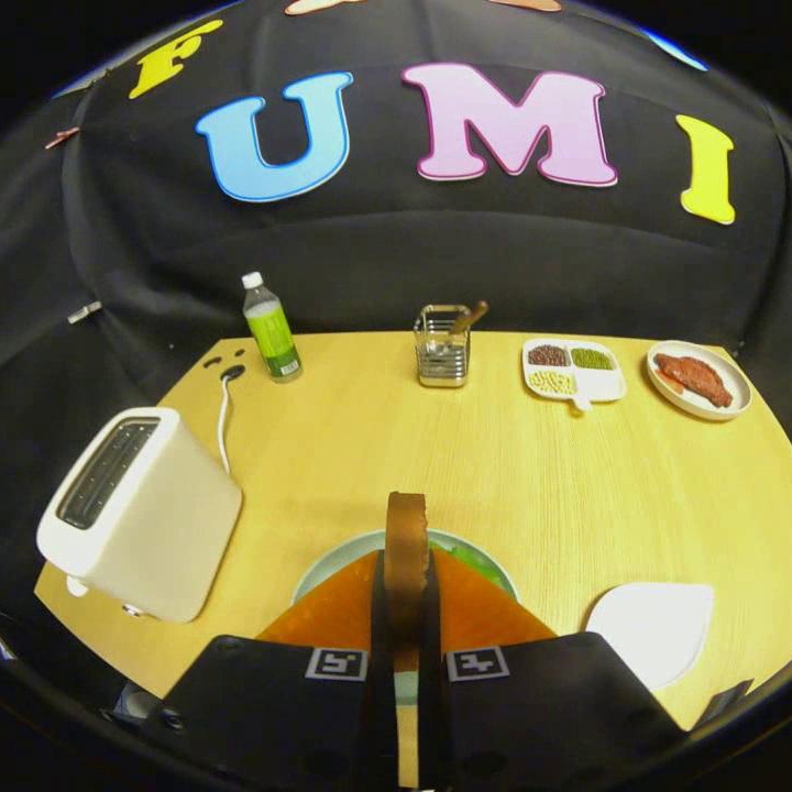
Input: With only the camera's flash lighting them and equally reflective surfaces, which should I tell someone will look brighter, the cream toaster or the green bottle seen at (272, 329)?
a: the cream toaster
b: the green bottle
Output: a: the cream toaster
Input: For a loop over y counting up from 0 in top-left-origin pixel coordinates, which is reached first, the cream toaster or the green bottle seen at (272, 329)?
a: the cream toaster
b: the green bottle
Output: b: the green bottle
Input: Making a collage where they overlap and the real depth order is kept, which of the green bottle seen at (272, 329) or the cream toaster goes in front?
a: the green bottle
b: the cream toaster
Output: b: the cream toaster
